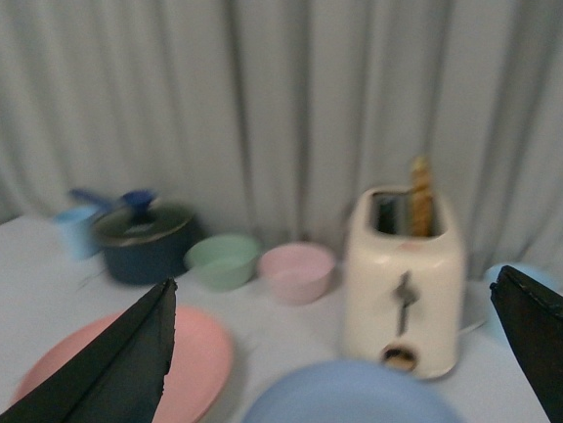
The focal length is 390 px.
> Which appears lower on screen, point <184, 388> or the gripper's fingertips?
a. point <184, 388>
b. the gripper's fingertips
a
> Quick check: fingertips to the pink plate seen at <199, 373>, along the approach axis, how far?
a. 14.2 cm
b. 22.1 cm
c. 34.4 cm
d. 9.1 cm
b
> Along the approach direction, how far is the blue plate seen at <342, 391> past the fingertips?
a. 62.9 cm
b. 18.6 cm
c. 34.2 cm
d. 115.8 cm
b
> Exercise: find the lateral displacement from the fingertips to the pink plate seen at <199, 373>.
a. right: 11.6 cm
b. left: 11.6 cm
b
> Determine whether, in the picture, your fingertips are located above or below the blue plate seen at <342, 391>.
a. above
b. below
a
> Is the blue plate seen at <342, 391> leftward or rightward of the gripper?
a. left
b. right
b
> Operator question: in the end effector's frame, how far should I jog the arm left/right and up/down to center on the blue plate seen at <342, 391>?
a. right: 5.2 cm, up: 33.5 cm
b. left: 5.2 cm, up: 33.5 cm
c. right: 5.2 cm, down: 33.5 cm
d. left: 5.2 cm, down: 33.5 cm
c
